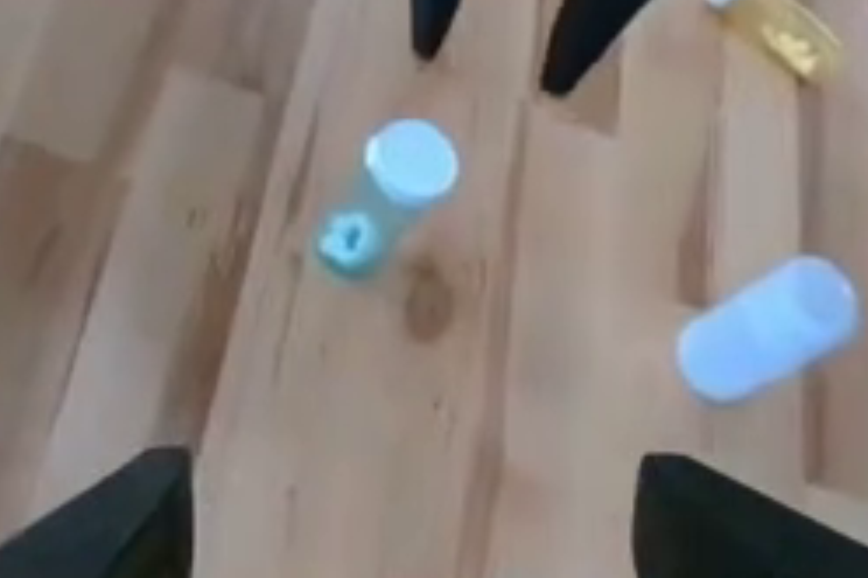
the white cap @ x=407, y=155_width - 2.8 cm
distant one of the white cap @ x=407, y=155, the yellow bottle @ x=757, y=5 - the yellow bottle
